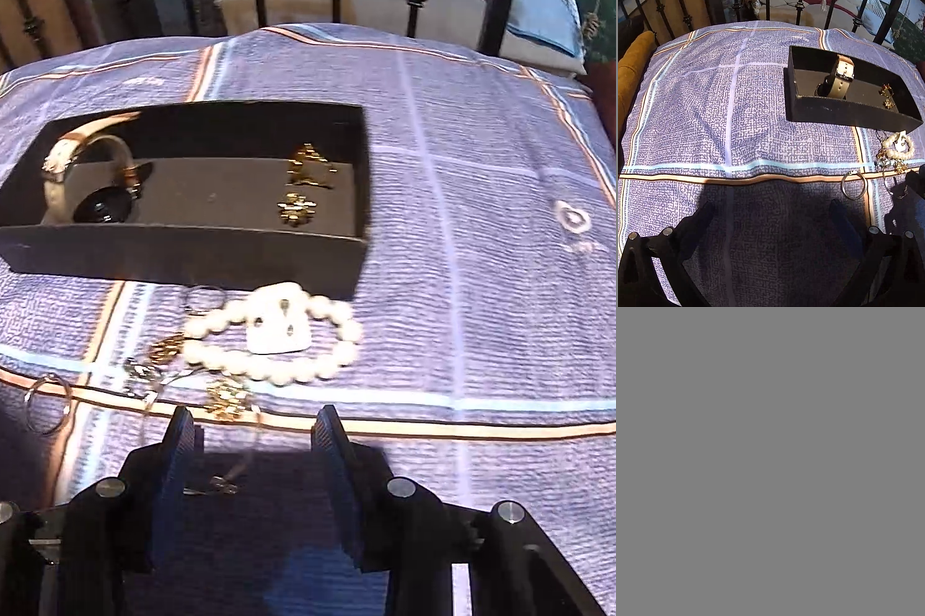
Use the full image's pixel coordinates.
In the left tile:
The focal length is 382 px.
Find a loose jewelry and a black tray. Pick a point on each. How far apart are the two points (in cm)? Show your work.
Loose jewelry: at (273, 339), depth ≈ 16.0 cm
Black tray: at (184, 261), depth ≈ 16.4 cm
Gap across the image ≈ 5.1 cm
Depth gap = 16.4 - 16.0 = 0.4 cm
Straight-line distance = √(gap across the image² + depth gap²) = √(5.1² + 0.4²) = 5.1 cm
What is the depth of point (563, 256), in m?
0.158
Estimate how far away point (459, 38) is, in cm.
69.1
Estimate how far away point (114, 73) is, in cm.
28.8
